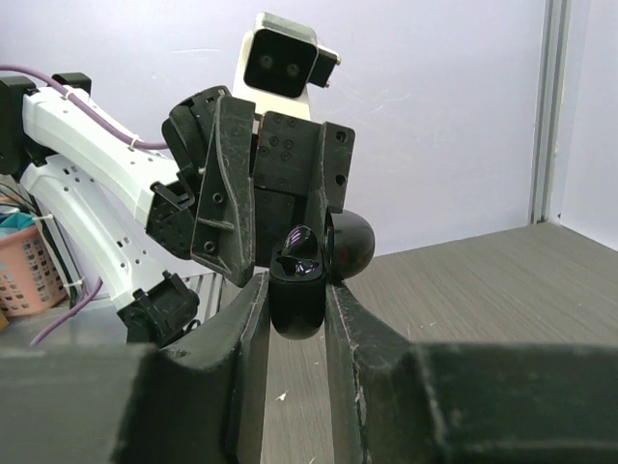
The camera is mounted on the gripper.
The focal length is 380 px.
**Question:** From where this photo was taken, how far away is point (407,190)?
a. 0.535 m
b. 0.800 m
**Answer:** b

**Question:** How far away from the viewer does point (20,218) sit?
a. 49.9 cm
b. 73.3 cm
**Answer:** b

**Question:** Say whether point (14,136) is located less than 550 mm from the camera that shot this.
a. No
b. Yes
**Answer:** b

